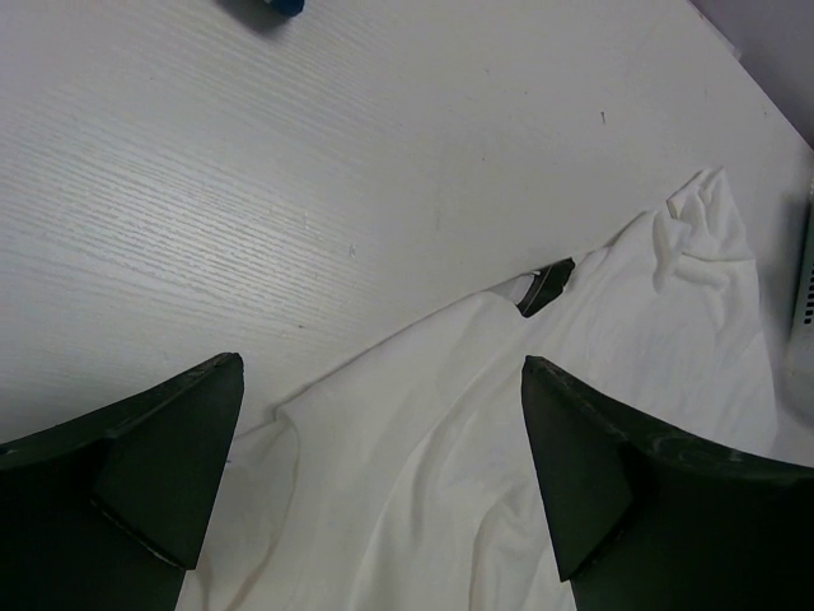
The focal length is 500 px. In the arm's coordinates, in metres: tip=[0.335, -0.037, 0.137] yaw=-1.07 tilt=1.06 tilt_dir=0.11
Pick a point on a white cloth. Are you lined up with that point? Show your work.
White cloth: at (386, 495)
Spot straight below the gripper: (251, 354)
Gap right in the picture ≈ 0.074 m
Gap up in the picture ≈ -0.081 m
Picture right, in the arm's axes = (cos(yaw), sin(yaw)) = (cos(-1.07), sin(-1.07)) = (0.480, -0.877)
Picture up, in the arm's axes = (-sin(yaw), cos(yaw)) = (0.877, 0.480)
Move = gap right × picture right + gap up × picture up = 0.074 × (0.480, -0.877) + (-0.081) × (0.877, 0.480) = (-0.036, -0.104) m
Goal = tip + move = (0.335, -0.037) + (-0.036, -0.104) = (0.299, -0.141) m
Distance to move = √((-0.036)² + (-0.104)²) = 0.110 m
Lined up (within 0.02 m)? 0.110 ≥ 0.02, so no
